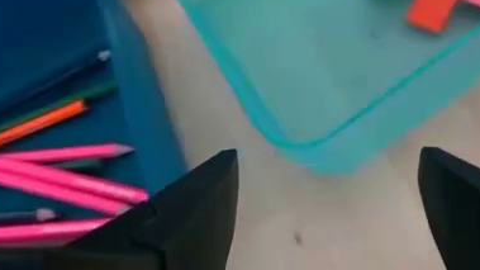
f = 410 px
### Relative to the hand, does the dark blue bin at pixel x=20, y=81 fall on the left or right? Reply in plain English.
To grasp the dark blue bin at pixel x=20, y=81, the jaws have to slide left.

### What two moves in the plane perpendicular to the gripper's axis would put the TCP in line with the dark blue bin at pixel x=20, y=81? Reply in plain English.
The in-plane displacement from the gripper axis to the dark blue bin at pixel x=20, y=81 amounts to 7.7 in left and 1.4 in down.

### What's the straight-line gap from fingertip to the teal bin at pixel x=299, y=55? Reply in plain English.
The teal bin at pixel x=299, y=55 sits 5.4 in from the gripper's fingertips.

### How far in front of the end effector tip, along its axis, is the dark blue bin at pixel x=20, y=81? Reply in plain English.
Along the gripper's pointing direction, the dark blue bin at pixel x=20, y=81 lies ahead of the fingertips by 6.7 in.

